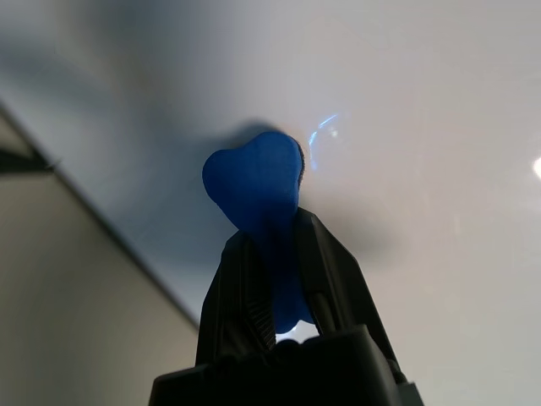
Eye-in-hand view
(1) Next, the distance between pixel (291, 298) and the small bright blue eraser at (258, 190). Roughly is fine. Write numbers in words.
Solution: Forty-three millimetres
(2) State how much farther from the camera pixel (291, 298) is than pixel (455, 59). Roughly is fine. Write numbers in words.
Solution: Twenty-four millimetres
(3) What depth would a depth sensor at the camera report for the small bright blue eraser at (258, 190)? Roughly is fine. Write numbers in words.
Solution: One hundred fifteen millimetres
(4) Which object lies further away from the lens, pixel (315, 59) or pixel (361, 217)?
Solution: Pixel (361, 217)
